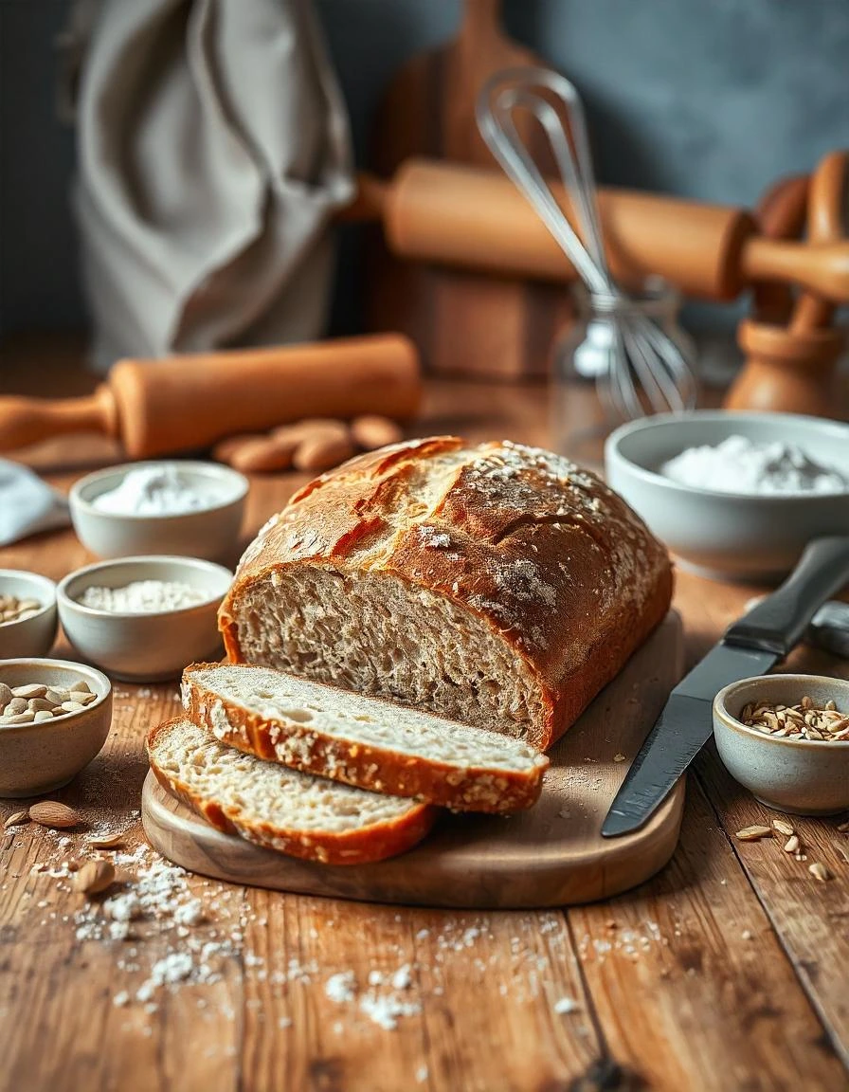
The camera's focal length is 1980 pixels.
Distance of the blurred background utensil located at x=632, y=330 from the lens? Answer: 1.199 metres
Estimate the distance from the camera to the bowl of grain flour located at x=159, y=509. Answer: 1.007 metres
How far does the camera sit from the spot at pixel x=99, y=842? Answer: 0.794 metres
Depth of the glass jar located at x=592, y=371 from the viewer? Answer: 1.180 metres
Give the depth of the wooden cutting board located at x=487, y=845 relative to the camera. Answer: 0.772 metres
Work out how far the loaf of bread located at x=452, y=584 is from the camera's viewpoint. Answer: 0.811 metres
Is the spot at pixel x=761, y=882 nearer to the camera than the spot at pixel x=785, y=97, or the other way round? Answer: the spot at pixel x=761, y=882
